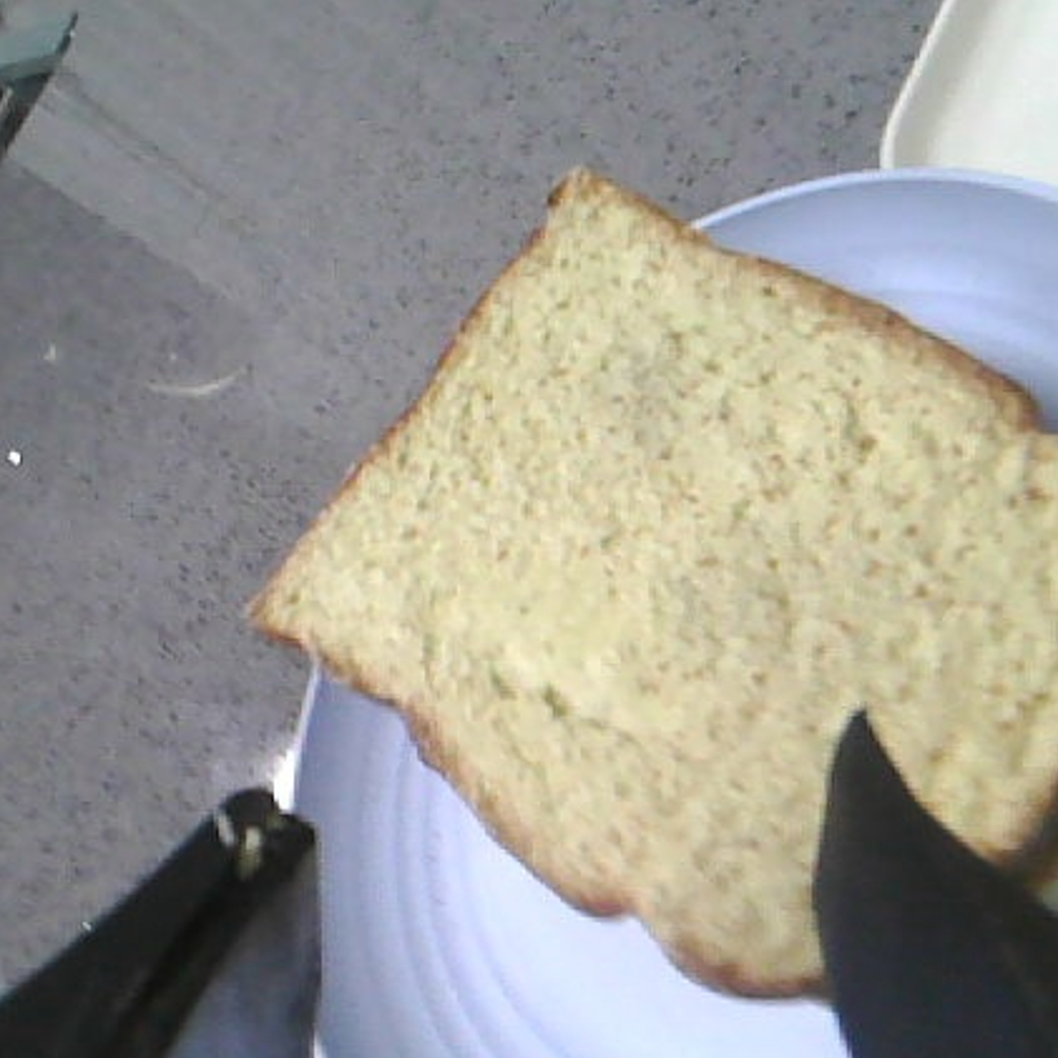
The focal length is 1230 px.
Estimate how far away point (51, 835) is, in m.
0.42
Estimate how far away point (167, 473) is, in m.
0.48
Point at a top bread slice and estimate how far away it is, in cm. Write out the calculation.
Position in the image: (694, 508)
Opposite edges: (537, 874), (929, 335)
Size in the image = √((929 - 537)² + (874 - 335)²) = 666 px
Physical size ≈ 11.1 cm
Depth = focal length × physical size / size in the image = 1230 × 11.1 / 666 = 20.5 cm
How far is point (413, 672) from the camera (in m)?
0.23
